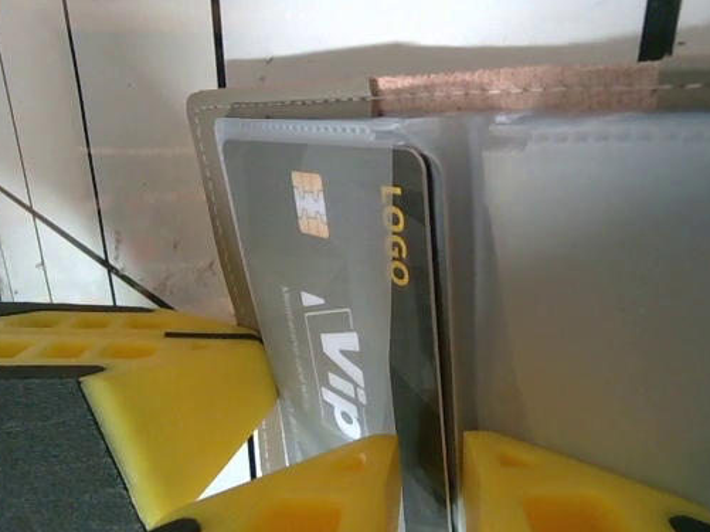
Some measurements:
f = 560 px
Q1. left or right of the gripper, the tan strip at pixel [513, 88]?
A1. Right.

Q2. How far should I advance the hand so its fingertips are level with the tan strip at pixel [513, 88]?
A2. 0.4 in.

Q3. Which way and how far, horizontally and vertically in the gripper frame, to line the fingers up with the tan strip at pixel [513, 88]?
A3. 0.4 in right; 2.3 in up.

